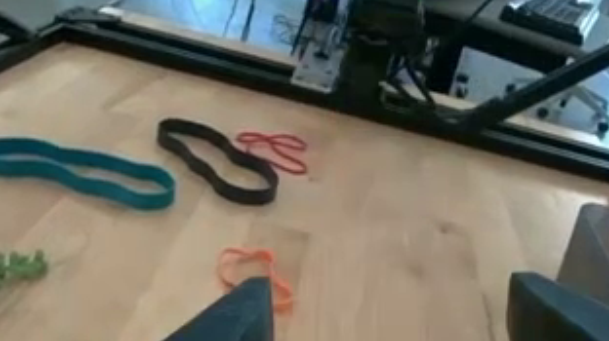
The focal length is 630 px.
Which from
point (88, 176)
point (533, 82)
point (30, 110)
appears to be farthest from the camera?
point (533, 82)

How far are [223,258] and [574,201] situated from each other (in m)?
0.426

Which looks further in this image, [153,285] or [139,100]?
[139,100]

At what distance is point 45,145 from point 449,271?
0.344 m

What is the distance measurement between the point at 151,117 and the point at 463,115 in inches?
14.60

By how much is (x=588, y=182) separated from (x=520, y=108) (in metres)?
0.122

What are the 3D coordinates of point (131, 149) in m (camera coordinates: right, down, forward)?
(-0.154, -0.019, 0.572)

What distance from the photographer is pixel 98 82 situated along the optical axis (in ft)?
2.249

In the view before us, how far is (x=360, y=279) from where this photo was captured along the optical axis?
46.8 centimetres

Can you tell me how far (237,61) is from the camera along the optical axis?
32.14 inches

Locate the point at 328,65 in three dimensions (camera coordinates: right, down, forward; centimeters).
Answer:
(3.3, -13.7, 82.7)

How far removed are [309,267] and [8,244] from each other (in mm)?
205

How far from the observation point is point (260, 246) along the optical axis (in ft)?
1.574

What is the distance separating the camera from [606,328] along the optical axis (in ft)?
0.260

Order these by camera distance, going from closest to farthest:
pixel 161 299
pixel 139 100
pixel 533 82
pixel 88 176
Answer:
pixel 161 299 < pixel 88 176 < pixel 139 100 < pixel 533 82

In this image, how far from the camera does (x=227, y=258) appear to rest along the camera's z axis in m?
0.458

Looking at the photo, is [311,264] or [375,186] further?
[375,186]

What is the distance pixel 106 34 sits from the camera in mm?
782

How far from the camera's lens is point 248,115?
699 millimetres

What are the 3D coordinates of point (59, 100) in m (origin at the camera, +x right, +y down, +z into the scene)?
(-0.239, -0.068, 0.629)

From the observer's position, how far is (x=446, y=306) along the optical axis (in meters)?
0.461

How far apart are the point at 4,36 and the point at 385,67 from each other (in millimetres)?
431

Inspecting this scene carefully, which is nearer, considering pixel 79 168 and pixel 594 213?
pixel 594 213
